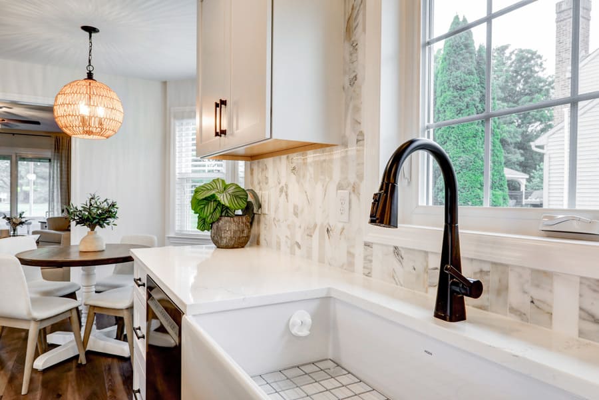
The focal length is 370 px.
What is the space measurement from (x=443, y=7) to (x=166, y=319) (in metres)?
1.33

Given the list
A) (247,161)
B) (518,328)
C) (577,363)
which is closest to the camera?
(577,363)

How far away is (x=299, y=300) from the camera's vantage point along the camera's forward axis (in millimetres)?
1096

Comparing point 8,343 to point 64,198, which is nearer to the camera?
point 8,343

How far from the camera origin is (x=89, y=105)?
9.45ft

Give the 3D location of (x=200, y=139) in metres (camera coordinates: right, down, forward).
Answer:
(-0.54, -0.33, 2.05)

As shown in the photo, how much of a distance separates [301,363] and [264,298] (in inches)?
9.2

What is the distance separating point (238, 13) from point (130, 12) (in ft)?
5.46

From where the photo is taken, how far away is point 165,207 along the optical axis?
4.48 m

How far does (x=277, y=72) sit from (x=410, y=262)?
2.58 feet

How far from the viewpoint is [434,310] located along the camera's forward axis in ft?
2.92

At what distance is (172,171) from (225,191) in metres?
2.77

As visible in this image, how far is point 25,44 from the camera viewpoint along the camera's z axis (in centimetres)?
331

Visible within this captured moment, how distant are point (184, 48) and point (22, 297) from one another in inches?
92.9

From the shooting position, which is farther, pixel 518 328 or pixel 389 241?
pixel 389 241

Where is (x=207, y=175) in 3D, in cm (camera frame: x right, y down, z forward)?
(-107, -29, 433)

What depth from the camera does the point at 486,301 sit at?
3.02 feet

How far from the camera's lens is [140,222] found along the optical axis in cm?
440

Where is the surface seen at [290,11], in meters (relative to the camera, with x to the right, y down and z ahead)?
(-0.03, -0.68, 1.35)

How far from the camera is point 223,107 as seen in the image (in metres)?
1.69

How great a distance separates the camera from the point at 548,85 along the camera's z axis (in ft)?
3.01

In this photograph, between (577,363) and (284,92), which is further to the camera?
(284,92)

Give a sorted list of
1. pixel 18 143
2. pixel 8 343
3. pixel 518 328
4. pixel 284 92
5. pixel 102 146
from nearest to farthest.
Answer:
pixel 518 328, pixel 284 92, pixel 8 343, pixel 102 146, pixel 18 143
